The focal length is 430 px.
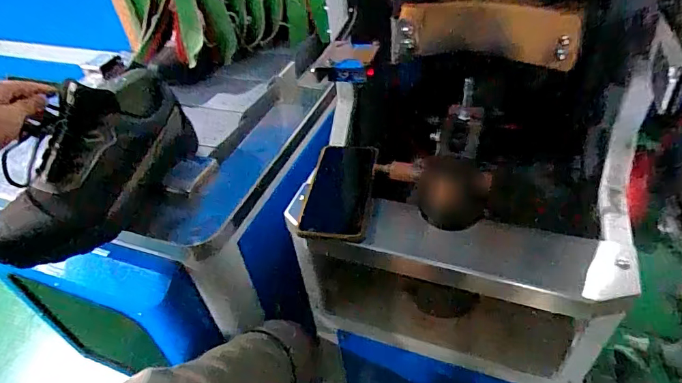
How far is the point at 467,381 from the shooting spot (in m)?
0.656

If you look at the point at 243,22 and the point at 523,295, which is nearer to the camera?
the point at 523,295

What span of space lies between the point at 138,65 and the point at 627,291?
44.10 inches

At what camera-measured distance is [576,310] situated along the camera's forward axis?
16.69 inches

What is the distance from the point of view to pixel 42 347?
127.2 centimetres

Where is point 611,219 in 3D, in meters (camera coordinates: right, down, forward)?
(0.299, 0.031, 0.476)

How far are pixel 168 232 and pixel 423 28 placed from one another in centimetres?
43.7

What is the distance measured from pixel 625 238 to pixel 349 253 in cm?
29.4

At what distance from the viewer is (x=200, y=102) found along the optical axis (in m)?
0.997

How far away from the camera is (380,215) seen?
0.516 metres

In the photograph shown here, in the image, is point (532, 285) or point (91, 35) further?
point (91, 35)

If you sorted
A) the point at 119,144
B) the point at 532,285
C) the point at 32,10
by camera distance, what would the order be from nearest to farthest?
1. the point at 532,285
2. the point at 119,144
3. the point at 32,10

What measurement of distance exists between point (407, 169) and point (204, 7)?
746mm

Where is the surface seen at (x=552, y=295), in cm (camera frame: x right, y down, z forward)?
(20.8, 10.2, 42.2)

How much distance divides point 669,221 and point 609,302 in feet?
4.374

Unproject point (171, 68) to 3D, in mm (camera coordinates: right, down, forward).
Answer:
(-420, -305, 1065)

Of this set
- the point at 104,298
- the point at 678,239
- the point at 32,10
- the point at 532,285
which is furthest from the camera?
the point at 678,239

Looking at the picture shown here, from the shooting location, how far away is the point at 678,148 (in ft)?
4.471

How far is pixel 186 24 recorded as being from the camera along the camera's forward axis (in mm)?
992

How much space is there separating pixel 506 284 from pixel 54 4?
1207 millimetres

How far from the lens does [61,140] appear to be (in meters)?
0.570

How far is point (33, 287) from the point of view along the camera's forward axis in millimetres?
843

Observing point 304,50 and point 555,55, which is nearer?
point 555,55
